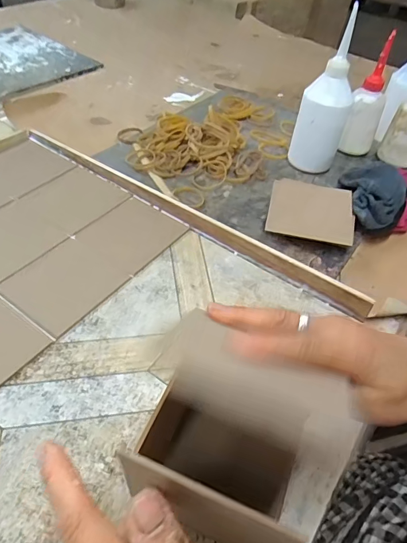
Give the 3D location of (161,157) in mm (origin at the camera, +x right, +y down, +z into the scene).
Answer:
(-64, -172, 606)

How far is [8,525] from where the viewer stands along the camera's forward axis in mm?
287

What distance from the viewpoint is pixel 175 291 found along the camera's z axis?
17.51 inches

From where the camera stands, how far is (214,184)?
0.583m

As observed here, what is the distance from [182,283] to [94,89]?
0.501m

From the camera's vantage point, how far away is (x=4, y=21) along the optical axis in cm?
94.2

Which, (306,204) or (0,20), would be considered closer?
(306,204)

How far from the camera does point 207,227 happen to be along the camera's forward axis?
19.79 inches

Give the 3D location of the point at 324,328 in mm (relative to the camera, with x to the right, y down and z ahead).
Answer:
(78, 36, 256)

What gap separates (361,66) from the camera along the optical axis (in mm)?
1034

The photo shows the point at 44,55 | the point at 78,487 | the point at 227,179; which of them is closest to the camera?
the point at 78,487

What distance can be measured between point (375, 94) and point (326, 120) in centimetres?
11.6

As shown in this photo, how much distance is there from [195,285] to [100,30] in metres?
0.830

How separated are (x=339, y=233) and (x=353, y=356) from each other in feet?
0.917

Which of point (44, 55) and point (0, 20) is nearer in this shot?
point (44, 55)

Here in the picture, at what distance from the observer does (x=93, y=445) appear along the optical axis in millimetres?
328

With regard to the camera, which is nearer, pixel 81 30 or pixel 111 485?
pixel 111 485

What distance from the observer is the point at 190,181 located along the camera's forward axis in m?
0.577

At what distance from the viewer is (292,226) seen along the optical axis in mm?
488

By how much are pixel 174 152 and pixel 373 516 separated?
1.692 feet

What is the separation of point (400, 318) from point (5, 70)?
834 millimetres

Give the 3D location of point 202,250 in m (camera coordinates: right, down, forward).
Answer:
(-0.001, -0.026, 0.493)

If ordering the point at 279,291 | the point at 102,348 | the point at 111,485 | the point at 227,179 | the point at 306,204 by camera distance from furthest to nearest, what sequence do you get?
1. the point at 227,179
2. the point at 306,204
3. the point at 279,291
4. the point at 102,348
5. the point at 111,485
